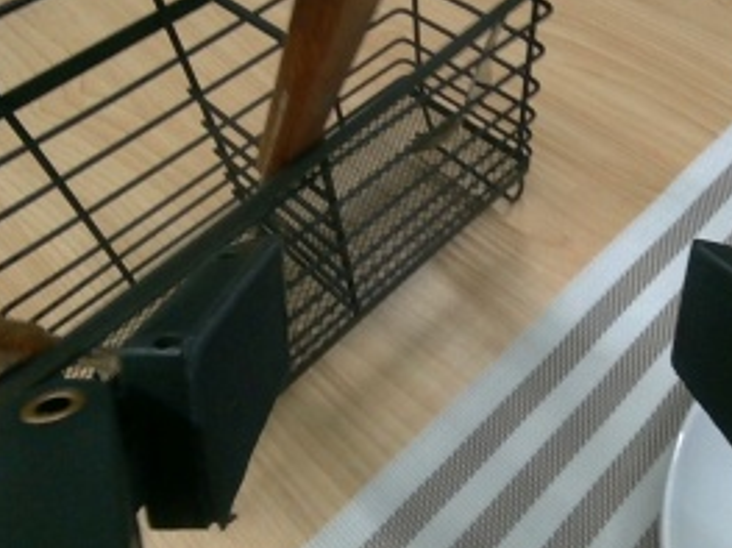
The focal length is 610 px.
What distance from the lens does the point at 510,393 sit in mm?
244

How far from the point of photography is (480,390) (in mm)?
246

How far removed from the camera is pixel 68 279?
30.3 centimetres

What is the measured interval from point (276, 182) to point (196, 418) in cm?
8.8

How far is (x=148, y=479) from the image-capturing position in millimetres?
75

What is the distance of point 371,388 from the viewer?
25.3 centimetres

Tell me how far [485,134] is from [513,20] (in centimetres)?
14.4

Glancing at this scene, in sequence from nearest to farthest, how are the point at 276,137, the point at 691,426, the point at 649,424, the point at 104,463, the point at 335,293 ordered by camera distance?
1. the point at 104,463
2. the point at 276,137
3. the point at 691,426
4. the point at 649,424
5. the point at 335,293

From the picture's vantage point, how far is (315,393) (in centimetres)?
25.5

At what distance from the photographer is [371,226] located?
0.297 metres

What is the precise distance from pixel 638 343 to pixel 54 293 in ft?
0.878

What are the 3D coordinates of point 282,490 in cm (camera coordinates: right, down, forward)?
(-3.1, 8.2, 23.6)

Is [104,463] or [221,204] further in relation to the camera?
[221,204]

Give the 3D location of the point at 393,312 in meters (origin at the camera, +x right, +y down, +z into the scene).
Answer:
(0.013, 0.017, 0.271)

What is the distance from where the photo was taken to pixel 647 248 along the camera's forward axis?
0.271 m

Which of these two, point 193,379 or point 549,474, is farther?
point 549,474

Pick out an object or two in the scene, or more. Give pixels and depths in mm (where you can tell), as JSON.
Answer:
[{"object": "basket", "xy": [251, 196]}, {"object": "placemat", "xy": [558, 429], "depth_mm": 233}]

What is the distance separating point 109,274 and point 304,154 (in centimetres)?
18.5
